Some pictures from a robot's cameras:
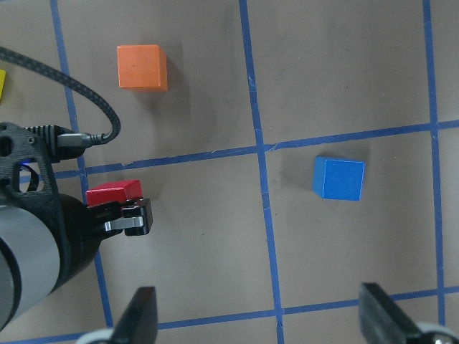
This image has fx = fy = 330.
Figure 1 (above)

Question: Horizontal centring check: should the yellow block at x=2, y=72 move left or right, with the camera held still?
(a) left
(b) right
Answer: (b) right

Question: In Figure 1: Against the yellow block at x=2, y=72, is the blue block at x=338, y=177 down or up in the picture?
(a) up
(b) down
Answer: (b) down

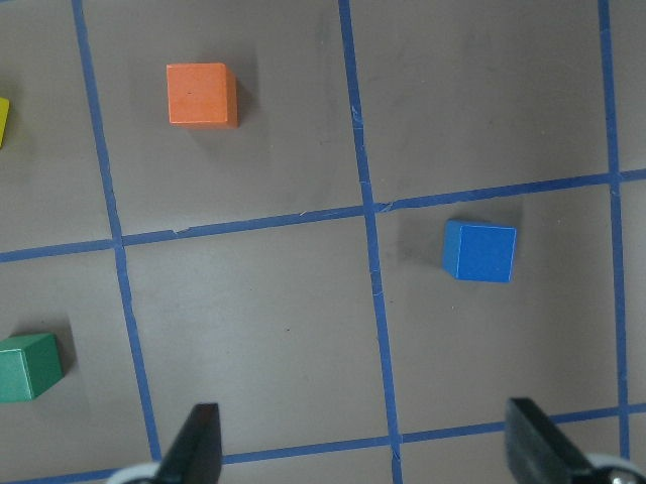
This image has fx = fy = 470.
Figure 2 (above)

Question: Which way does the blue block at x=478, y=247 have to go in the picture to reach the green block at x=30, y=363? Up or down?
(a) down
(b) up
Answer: (a) down

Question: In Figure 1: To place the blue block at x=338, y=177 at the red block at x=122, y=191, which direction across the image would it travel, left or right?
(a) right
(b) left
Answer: (b) left

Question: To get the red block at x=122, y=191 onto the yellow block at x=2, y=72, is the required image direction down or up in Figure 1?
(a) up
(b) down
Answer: (a) up

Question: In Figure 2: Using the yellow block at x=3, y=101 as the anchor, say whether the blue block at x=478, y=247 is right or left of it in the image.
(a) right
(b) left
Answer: (a) right

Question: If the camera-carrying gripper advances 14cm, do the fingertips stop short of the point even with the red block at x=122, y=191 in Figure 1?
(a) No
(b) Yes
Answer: (b) Yes

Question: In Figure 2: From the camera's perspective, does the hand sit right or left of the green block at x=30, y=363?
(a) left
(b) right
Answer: (b) right

